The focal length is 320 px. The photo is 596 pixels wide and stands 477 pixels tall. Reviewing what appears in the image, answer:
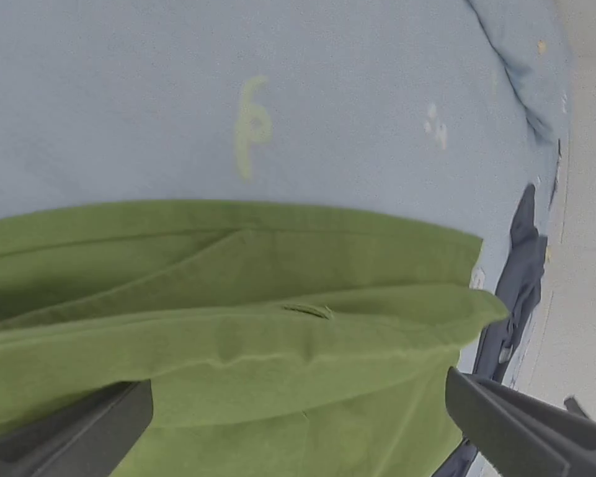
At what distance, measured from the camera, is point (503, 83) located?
1.390 feet

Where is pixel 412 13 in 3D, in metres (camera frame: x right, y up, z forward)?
(0.104, 0.202, 0.241)

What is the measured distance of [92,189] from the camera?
0.11 metres

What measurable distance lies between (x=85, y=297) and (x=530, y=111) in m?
0.71

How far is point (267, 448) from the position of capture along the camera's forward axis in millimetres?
155

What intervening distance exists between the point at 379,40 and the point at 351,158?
0.333 feet

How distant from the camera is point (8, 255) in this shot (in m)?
0.08

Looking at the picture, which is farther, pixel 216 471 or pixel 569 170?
pixel 569 170

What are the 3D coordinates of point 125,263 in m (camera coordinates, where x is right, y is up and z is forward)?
(-0.066, -0.010, 0.114)

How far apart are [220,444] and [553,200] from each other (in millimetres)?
1017

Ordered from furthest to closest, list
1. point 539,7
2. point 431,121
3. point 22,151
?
point 539,7 → point 431,121 → point 22,151

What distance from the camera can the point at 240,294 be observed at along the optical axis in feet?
0.50

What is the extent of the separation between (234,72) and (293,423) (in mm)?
188

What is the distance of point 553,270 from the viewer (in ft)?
2.49

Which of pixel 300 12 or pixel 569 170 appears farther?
pixel 569 170

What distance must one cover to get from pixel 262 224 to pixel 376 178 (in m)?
0.11

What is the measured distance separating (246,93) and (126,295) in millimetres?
110

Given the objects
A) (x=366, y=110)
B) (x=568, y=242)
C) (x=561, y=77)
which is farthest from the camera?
(x=568, y=242)

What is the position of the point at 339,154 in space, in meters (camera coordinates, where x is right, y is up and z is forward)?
(0.027, 0.054, 0.199)

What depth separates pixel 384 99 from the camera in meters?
0.22

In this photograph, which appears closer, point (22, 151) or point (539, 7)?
point (22, 151)

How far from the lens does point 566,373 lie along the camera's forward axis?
0.64 m

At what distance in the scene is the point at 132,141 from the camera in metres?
0.12
